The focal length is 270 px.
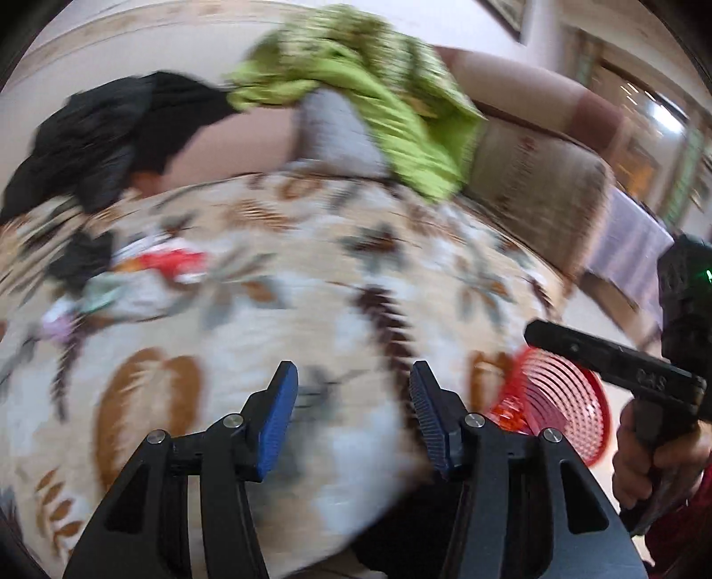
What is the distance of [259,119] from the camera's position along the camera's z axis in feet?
1.945

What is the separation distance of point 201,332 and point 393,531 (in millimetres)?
264

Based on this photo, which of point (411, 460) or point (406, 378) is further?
point (406, 378)

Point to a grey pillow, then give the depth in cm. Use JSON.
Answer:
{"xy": [338, 134], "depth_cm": 60.6}

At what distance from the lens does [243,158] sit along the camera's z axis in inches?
23.96

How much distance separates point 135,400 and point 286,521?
166 mm

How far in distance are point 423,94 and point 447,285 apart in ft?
2.188

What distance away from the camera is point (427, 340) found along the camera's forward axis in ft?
1.003

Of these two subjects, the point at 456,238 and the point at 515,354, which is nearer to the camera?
the point at 515,354

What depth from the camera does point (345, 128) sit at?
2.017 ft

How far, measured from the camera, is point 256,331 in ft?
0.890

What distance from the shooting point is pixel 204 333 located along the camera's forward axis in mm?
252

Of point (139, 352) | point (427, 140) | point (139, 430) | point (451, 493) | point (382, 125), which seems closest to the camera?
point (139, 430)

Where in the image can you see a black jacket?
(103,134)

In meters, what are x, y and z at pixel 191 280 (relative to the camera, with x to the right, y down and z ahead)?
(-0.207, -0.021, 0.304)

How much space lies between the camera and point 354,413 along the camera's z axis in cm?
22.6

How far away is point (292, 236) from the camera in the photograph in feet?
1.387

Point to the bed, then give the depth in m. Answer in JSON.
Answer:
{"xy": [276, 312], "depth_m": 0.298}

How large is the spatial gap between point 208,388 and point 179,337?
7.2cm

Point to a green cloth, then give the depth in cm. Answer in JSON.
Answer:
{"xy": [401, 116], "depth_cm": 63.4}

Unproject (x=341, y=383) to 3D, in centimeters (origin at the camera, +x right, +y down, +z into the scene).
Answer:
(-1.2, 8.0, 24.4)
